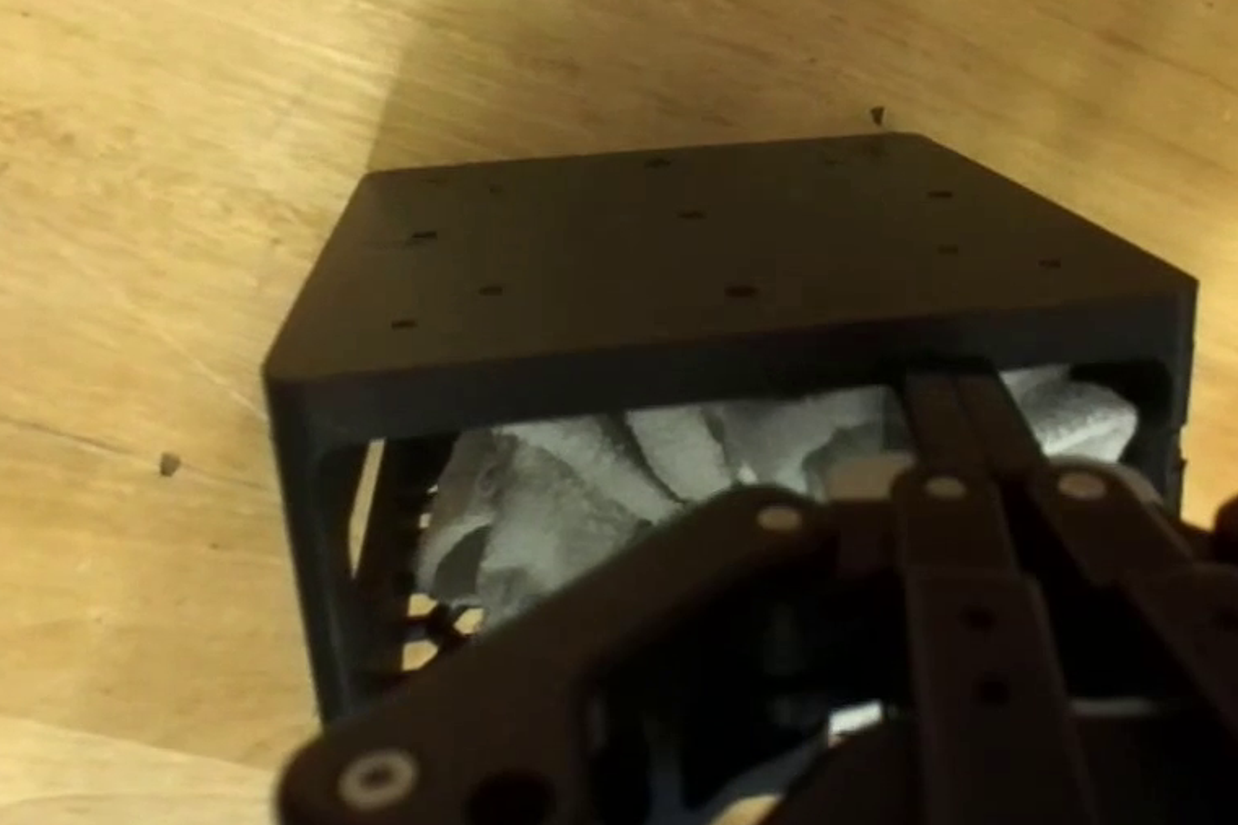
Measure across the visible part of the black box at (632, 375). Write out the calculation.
Actual size ≈ 13.4 cm
Edges: (277, 467), (1135, 246)
Size in pixels = √((1135 - 277)² + (467 - 246)²) = 886 px
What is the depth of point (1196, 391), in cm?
34.0
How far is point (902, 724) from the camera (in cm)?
9.3
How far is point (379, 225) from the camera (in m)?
0.23
